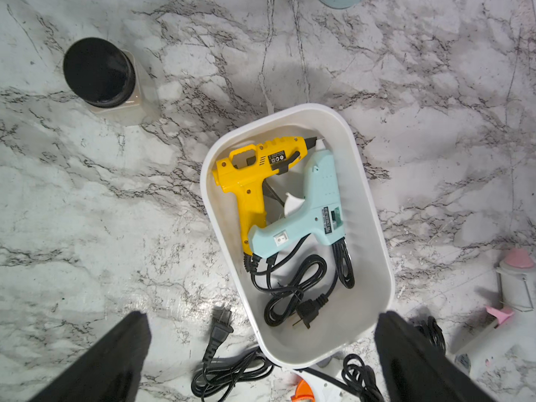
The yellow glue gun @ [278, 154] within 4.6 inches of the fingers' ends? Nope
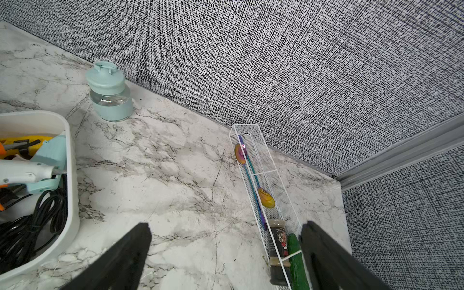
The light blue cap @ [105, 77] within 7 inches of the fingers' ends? Nope
